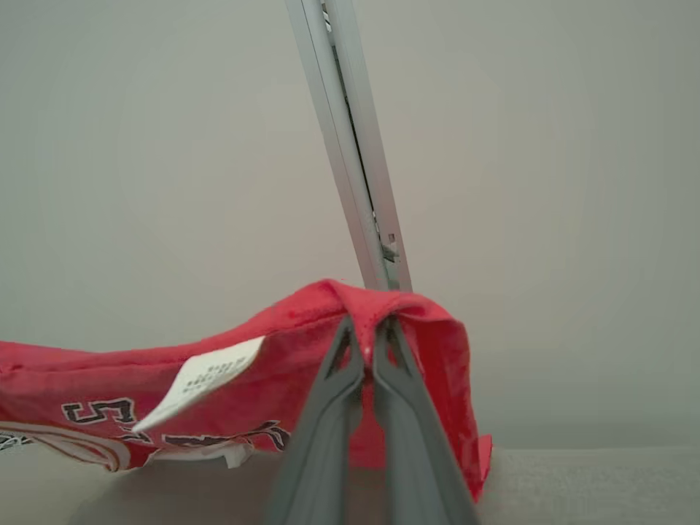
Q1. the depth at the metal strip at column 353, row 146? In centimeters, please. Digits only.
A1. 47.0

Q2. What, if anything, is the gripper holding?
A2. The gripper is pinching a piece of red fabric between its jaws.

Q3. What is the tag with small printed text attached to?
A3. The tag is attached to the red garment.

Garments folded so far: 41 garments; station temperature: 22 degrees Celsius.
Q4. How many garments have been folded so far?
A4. A total of 41 garments have been folded so far.

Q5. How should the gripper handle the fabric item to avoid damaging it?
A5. Grip it gently and avoid pulling sharply.

